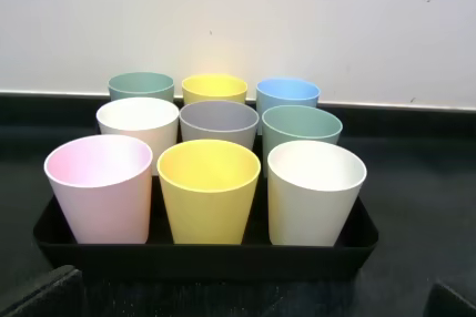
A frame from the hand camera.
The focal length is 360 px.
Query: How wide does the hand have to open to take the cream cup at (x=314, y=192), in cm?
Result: about 7 cm
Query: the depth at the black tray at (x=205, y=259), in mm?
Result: about 268 mm
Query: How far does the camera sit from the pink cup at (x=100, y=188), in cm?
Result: about 24 cm
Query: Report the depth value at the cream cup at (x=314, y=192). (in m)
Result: about 0.25 m
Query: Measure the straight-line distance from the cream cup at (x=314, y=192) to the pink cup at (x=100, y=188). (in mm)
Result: about 144 mm
